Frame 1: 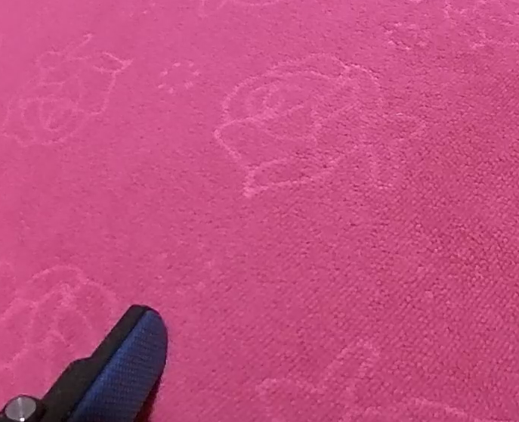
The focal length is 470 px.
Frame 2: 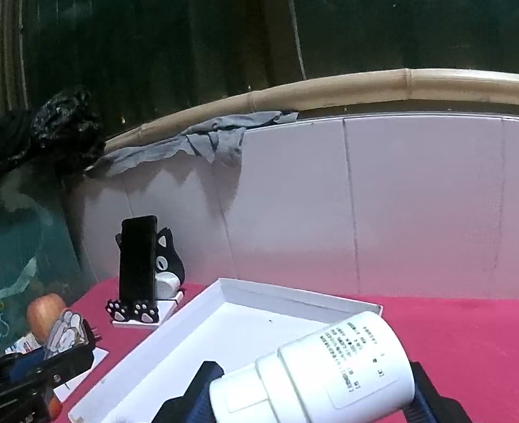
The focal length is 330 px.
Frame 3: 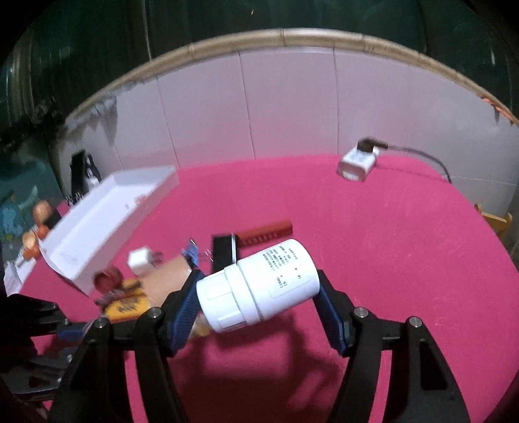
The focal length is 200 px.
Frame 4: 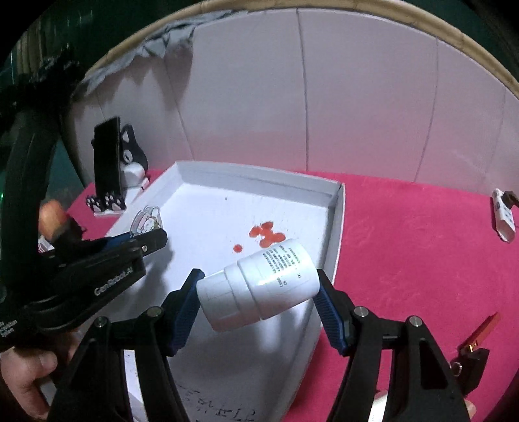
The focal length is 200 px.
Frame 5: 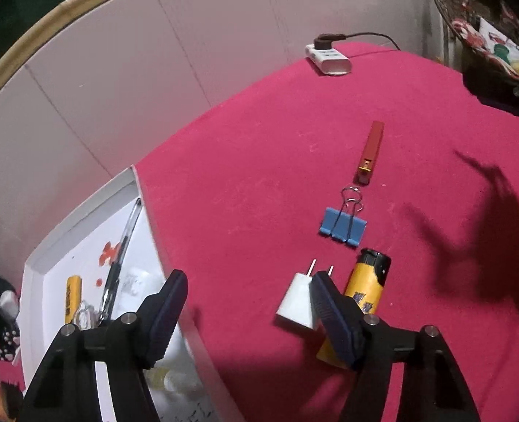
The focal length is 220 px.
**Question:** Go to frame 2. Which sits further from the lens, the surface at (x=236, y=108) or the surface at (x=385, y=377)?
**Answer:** The surface at (x=236, y=108) is more distant.

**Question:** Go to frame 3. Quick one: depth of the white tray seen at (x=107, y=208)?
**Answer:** About 382mm.

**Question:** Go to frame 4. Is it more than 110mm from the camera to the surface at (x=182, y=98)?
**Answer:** yes

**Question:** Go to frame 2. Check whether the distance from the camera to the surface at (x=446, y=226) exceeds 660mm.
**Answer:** no

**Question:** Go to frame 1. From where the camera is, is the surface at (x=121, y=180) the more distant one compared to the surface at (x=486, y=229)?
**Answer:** yes

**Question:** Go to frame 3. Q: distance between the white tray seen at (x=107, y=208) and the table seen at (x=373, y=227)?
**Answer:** About 538mm apart.

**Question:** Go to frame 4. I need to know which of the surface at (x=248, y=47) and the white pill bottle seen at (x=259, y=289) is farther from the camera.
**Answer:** That would be the surface at (x=248, y=47).

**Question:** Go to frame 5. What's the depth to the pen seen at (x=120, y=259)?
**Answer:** Roughly 199mm.

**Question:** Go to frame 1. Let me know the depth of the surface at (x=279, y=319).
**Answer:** Maybe 121mm.

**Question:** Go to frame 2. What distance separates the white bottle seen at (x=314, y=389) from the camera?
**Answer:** Its depth is about 80mm.

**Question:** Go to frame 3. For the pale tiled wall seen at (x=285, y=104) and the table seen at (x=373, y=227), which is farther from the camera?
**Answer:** The pale tiled wall, by depth.

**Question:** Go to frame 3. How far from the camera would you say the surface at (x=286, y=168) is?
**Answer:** I'd estimate 396mm.

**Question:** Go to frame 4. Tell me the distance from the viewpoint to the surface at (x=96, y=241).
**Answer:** 138mm or so.

